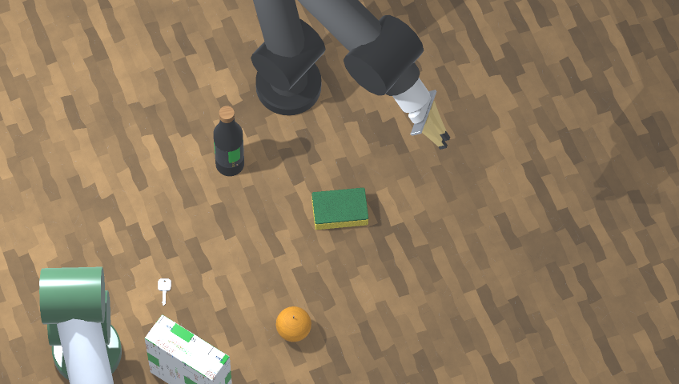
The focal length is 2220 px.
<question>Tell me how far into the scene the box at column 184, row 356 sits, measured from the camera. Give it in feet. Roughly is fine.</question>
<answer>14 feet</answer>
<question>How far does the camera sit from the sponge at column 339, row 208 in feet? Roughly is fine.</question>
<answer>15 feet</answer>
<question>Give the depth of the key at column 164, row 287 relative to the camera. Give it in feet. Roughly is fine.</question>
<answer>15 feet</answer>
